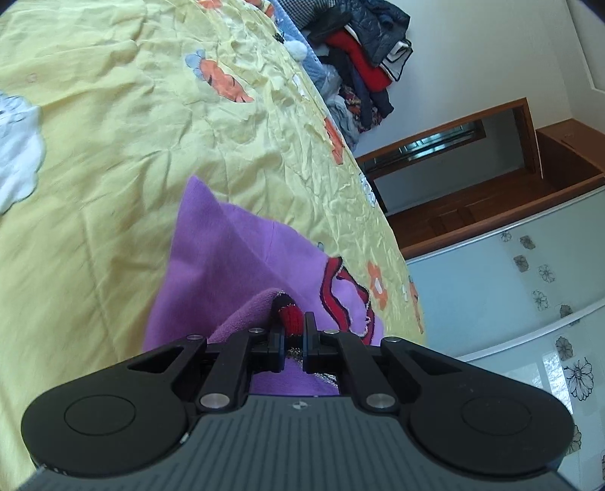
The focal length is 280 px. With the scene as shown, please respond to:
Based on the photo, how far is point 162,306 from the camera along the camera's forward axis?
0.131m

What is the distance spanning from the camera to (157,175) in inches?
6.27

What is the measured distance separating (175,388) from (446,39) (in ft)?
8.742

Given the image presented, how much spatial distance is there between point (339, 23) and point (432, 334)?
188.0cm

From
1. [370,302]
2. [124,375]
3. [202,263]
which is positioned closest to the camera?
[124,375]

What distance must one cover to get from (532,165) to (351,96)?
210.5cm

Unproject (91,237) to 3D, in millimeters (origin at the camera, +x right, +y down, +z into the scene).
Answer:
(-102, -8, 112)

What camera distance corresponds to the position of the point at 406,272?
0.875 meters

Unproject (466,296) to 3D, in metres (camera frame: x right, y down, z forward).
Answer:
(0.840, 0.213, 1.217)

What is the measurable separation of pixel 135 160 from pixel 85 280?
0.081m

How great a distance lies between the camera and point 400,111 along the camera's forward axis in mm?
2094

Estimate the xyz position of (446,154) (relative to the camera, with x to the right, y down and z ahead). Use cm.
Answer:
(213.3, -143.6, 347.4)

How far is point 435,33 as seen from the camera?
1.560 m

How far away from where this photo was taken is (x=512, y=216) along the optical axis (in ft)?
4.411

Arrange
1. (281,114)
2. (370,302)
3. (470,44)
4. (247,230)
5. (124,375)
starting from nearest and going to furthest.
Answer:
1. (124,375)
2. (247,230)
3. (281,114)
4. (370,302)
5. (470,44)

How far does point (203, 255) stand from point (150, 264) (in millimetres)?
32

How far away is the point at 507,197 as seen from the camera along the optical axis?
2046mm

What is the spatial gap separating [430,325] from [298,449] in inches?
54.14

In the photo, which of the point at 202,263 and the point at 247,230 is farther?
the point at 247,230

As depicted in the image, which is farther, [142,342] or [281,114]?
[281,114]

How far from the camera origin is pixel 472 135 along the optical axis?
2714mm

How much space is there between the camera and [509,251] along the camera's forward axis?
1.235m
